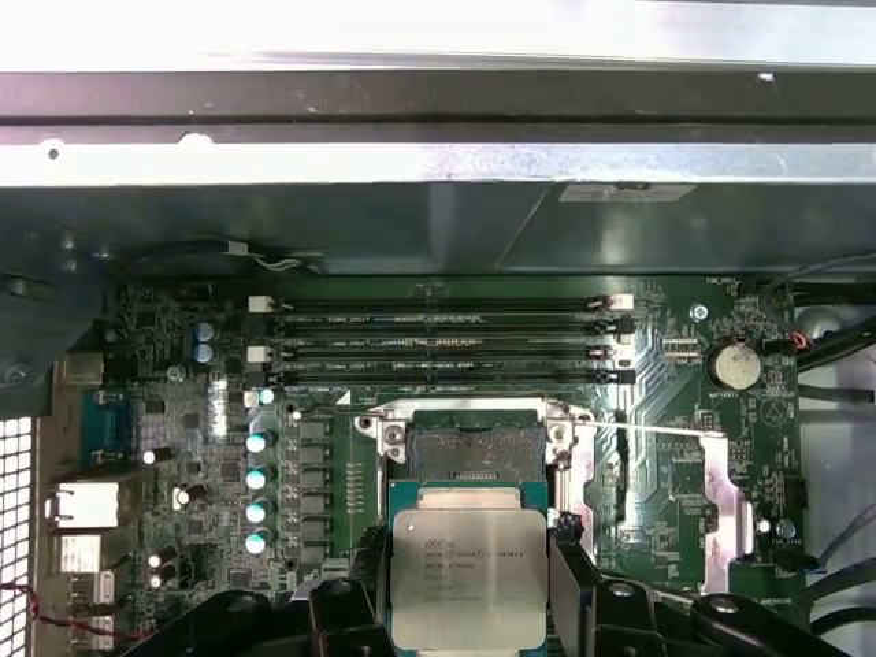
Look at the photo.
I'd like to know the width of the coin battery near <735, 364>.
(1) 1.2 centimetres
(2) 2.3 centimetres
(2)
Which lies at a shorter distance from the camera: the open socket near <466, 446> or the cpu near <470, 575>?
(1) the open socket
(2) the cpu
(2)
Now find how far the cpu near <470, 575> is from the open socket near <466, 446>.
(1) 8.6 centimetres
(2) 17.4 centimetres
(1)
depth from camera for the coin battery near <735, 364>
(1) 14.0 centimetres
(2) 23.3 centimetres
(3) 64.5 centimetres
(4) 38.8 centimetres
(2)
